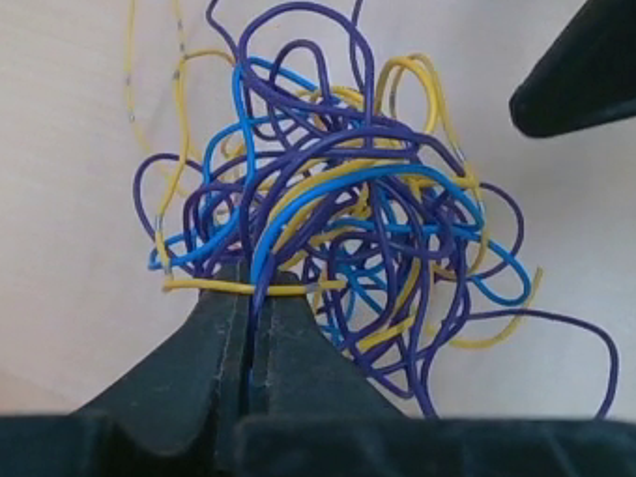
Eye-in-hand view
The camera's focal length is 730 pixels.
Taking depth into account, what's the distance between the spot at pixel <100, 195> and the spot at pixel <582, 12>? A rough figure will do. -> ~8 in
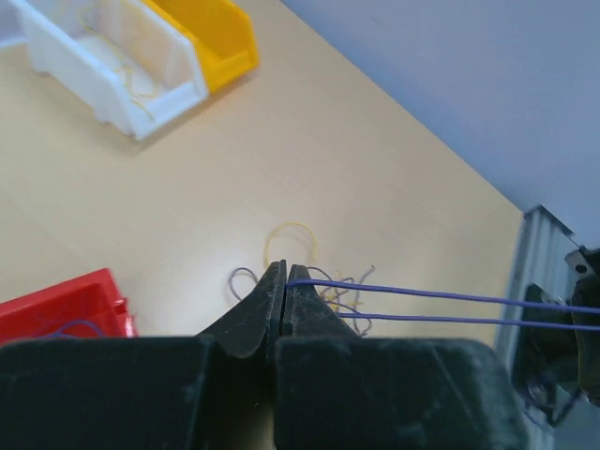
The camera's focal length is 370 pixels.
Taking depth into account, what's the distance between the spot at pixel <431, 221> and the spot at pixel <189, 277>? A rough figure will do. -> ~15 in
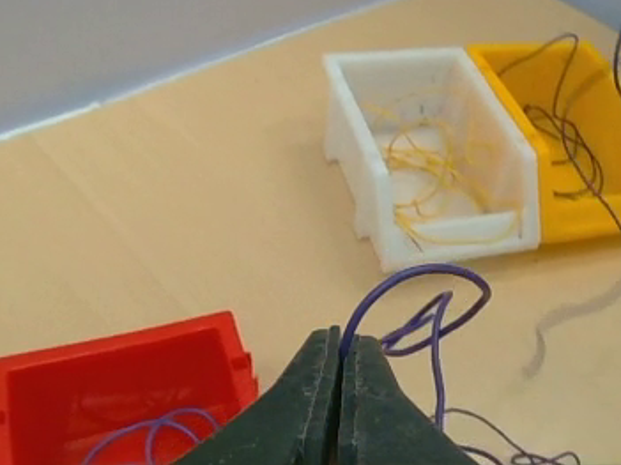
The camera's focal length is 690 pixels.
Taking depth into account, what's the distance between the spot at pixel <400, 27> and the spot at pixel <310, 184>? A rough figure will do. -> ~11 in
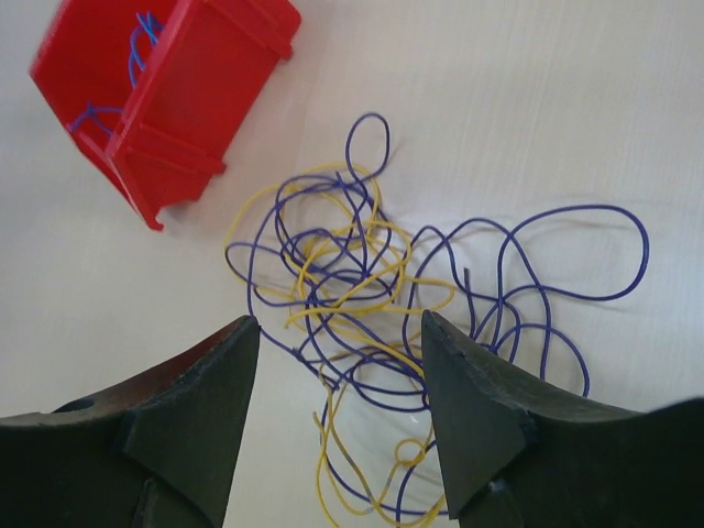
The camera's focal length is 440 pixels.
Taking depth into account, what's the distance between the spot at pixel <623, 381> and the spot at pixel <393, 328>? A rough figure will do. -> ~4 in
